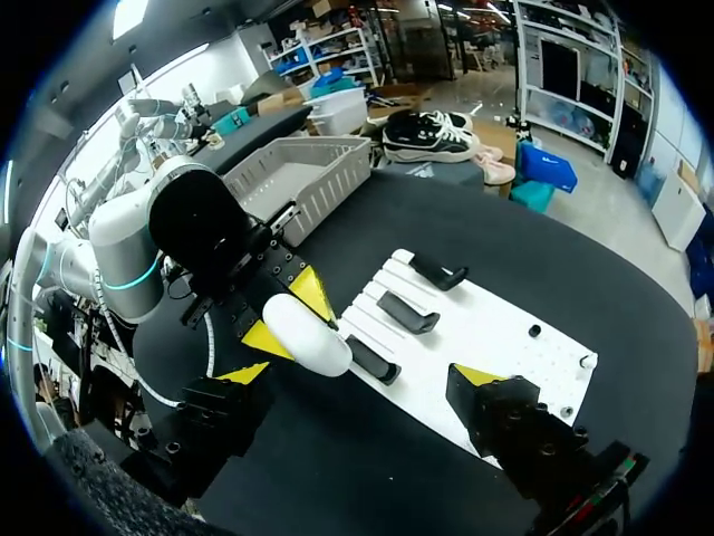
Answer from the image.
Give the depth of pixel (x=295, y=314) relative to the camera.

10.8 centimetres from the camera.

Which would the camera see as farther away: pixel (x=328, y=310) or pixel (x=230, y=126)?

Pixel (x=230, y=126), by depth.

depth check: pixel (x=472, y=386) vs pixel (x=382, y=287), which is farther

Probably pixel (x=382, y=287).

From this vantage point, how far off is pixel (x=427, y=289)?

The camera is 26.6 centimetres from pixel (x=427, y=289).

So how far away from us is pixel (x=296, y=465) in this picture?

Pixel (x=296, y=465) sits about 19.6 centimetres away.

